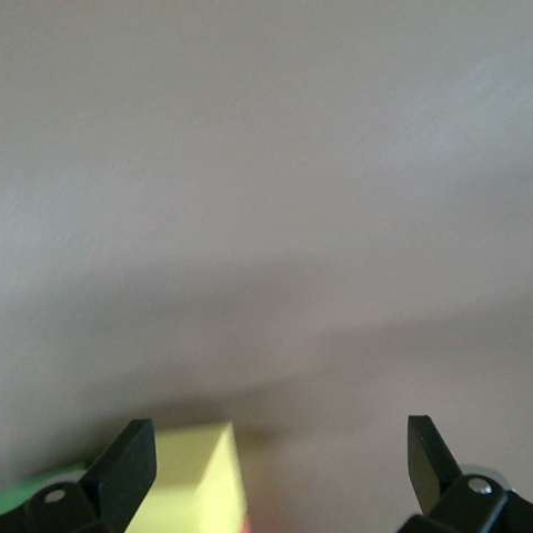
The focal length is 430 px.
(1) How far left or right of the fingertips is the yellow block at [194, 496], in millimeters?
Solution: left: 43
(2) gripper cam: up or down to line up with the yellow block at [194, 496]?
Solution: down
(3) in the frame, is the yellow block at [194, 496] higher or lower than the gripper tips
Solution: lower
